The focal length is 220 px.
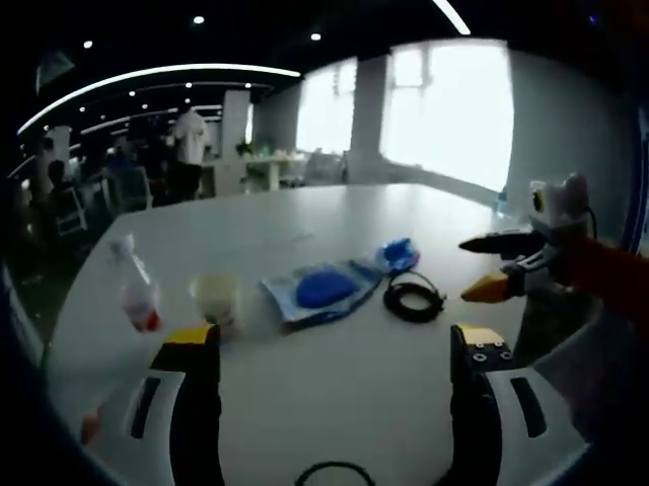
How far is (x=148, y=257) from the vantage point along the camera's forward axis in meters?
0.398

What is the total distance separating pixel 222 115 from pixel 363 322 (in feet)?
19.339

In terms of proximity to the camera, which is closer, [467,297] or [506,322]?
[467,297]

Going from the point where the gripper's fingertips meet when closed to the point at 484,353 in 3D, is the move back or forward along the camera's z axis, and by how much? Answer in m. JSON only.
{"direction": "back", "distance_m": 0.055}

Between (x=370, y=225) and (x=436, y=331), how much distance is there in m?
0.482

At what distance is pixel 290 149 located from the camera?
4.607 m

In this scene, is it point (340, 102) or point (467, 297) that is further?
point (340, 102)

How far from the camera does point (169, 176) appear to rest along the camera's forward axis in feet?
6.321

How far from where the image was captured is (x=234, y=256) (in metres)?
0.467

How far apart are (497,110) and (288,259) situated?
246.3cm

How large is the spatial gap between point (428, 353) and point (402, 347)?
43mm

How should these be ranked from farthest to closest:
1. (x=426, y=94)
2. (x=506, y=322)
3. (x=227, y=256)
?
(x=426, y=94) > (x=227, y=256) > (x=506, y=322)

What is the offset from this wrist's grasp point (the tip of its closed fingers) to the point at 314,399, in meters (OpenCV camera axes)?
(-0.019, 0.135, 0.071)

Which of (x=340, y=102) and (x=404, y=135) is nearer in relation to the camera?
(x=404, y=135)

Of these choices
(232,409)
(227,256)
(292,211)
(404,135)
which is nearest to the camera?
(232,409)

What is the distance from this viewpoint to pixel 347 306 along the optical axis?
0.348 m

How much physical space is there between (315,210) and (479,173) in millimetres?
1962

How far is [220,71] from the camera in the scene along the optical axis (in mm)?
3255

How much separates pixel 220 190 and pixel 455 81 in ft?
11.200

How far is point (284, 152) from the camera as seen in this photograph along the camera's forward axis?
3.528m

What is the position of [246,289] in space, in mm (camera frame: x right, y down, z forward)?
(-161, 96, 369)

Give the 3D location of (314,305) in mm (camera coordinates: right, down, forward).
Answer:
(-30, 111, 339)

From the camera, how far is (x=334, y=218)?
0.779 metres

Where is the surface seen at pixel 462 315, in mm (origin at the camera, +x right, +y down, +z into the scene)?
(246, 148, 336)

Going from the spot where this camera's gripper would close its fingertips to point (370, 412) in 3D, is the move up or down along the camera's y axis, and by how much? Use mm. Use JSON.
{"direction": "down", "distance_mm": 147}

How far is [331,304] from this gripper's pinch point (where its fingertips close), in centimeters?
23.8

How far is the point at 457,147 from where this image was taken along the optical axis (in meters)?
1.953
